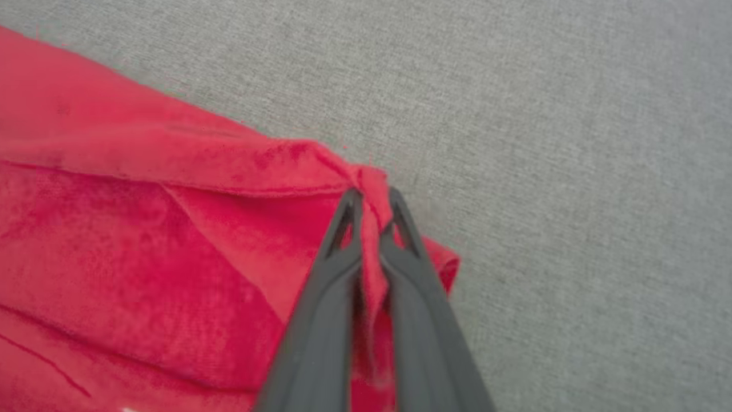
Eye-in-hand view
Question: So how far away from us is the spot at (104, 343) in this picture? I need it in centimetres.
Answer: Approx. 14.9 centimeters

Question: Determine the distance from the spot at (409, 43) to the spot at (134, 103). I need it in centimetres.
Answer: Approx. 13.0 centimeters

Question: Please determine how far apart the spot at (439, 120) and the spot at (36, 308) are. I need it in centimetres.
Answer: Approx. 18.3 centimeters

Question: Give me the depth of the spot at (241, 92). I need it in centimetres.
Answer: Approx. 18.0 centimeters

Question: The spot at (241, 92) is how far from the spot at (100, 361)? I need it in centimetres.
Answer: Approx. 12.2 centimeters

